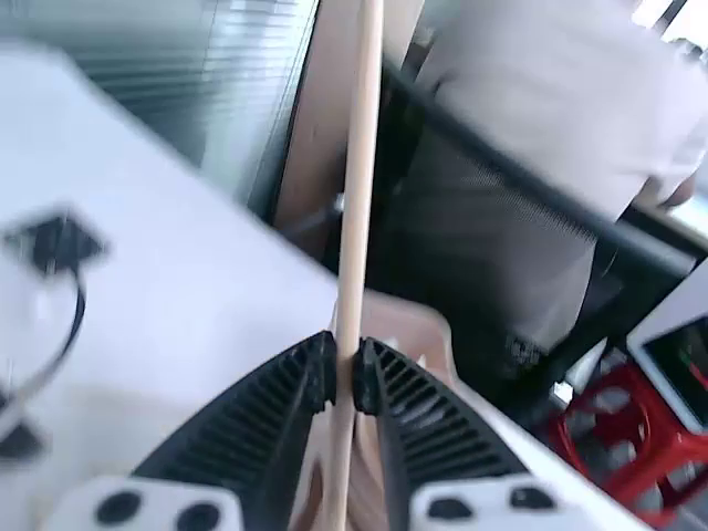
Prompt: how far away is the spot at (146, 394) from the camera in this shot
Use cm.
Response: about 37.4 cm

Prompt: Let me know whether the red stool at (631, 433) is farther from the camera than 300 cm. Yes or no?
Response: no

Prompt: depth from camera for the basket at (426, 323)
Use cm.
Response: about 31.6 cm

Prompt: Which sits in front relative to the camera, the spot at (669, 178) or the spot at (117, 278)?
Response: the spot at (117, 278)

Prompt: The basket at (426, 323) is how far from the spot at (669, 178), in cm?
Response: about 58.6 cm

